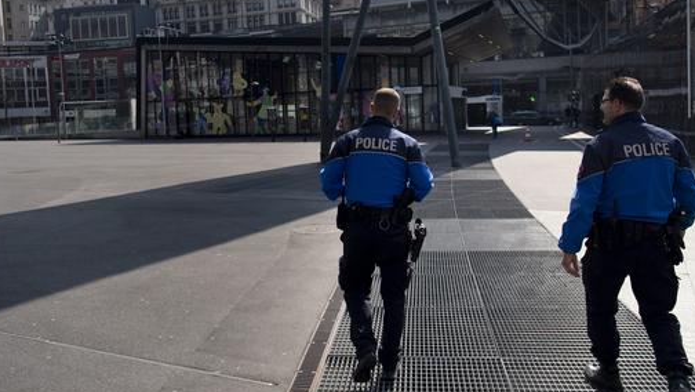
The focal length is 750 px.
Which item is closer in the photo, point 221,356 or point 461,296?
point 221,356

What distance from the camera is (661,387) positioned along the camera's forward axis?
456cm

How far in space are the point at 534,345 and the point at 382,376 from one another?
128 cm

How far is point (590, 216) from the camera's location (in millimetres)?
4119

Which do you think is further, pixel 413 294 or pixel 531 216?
pixel 531 216

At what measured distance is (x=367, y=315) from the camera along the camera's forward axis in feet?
15.5

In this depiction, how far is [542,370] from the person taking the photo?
16.0 feet

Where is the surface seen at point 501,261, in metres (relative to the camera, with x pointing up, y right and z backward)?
(-0.72, 1.69, -8.24)

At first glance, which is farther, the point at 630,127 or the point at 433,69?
the point at 433,69

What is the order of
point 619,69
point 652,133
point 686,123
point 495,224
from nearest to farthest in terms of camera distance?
point 652,133 → point 495,224 → point 686,123 → point 619,69

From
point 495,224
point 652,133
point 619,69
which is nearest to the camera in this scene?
point 652,133

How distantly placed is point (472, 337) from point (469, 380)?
2.92ft

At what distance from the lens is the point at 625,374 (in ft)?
15.7

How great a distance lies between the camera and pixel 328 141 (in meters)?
21.6

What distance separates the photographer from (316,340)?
5.60 m

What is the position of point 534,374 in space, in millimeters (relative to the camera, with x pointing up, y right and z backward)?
(-1141, 1193, -4791)

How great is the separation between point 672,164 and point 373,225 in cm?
174

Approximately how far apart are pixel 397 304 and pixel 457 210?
7.60m

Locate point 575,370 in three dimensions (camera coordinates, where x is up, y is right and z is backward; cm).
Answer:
(-113, 148, -485)

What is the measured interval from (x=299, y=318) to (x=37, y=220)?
7.05 m

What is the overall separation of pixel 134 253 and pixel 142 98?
1604 inches

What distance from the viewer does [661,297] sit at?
405cm

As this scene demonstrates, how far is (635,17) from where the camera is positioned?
134 ft
